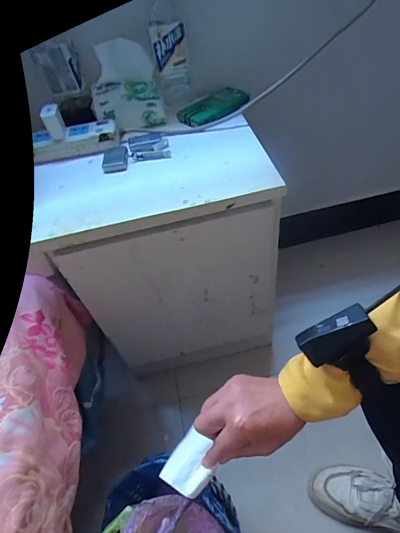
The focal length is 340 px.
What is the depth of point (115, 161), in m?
0.544
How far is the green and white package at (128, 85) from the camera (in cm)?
58.1
